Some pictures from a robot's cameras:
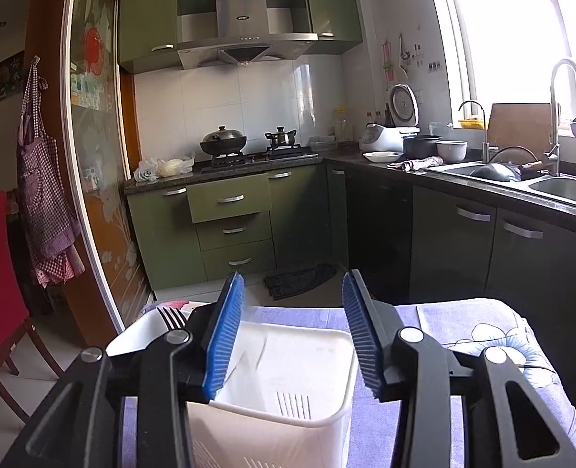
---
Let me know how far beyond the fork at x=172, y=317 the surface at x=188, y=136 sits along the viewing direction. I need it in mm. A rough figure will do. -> 1860 millimetres
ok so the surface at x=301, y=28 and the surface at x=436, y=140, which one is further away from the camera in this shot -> the surface at x=301, y=28
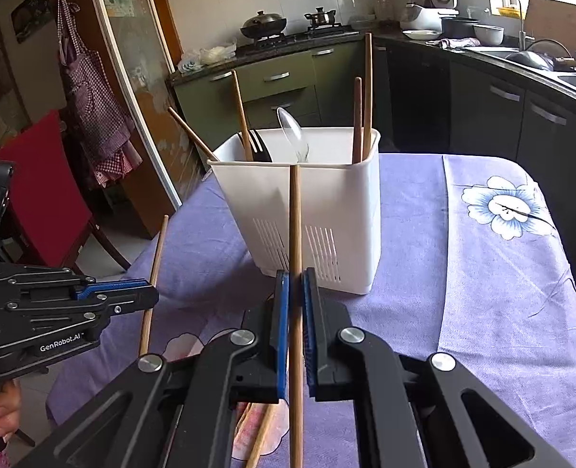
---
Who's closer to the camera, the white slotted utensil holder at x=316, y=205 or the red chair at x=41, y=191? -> the white slotted utensil holder
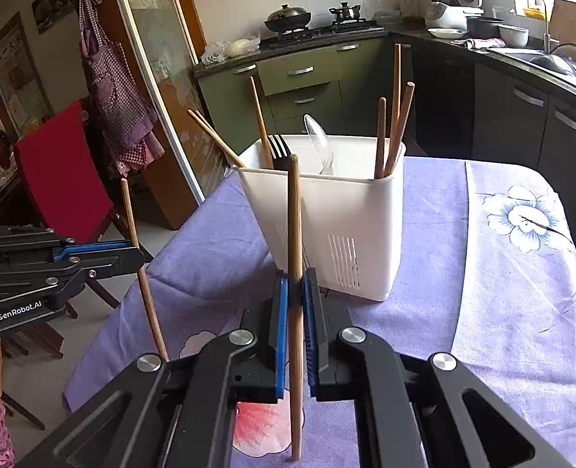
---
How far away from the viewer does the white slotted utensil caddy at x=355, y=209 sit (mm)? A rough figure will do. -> 212 millimetres
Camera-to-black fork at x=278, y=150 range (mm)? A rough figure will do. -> 279 millimetres
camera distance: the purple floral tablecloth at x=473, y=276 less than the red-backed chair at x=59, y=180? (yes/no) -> yes
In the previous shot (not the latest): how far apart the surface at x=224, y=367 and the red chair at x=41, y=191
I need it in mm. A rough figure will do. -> 1268 millimetres
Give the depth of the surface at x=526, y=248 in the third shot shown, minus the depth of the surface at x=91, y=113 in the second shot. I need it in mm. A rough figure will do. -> -736 millimetres
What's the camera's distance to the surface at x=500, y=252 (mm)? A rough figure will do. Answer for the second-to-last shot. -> 275 millimetres
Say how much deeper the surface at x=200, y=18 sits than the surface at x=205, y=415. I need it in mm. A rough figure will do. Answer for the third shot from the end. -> 1638 millimetres
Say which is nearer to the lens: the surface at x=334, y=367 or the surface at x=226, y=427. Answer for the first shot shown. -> the surface at x=226, y=427
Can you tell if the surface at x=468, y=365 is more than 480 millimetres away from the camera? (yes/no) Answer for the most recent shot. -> no
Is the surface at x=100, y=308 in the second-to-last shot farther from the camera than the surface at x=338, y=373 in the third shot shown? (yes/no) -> yes
